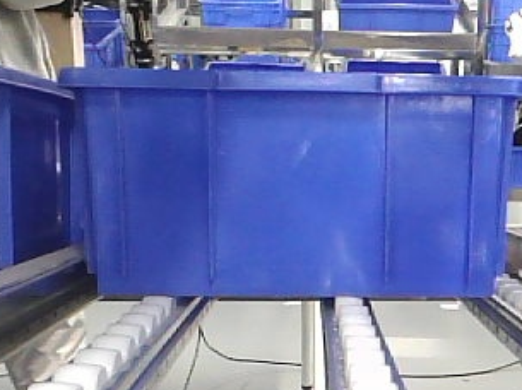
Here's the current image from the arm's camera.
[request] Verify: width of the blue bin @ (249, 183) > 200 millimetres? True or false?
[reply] false
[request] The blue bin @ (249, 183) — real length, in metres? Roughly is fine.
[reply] roughly 0.33 metres
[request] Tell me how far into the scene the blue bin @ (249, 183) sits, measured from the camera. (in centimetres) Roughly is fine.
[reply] roughly 65 centimetres
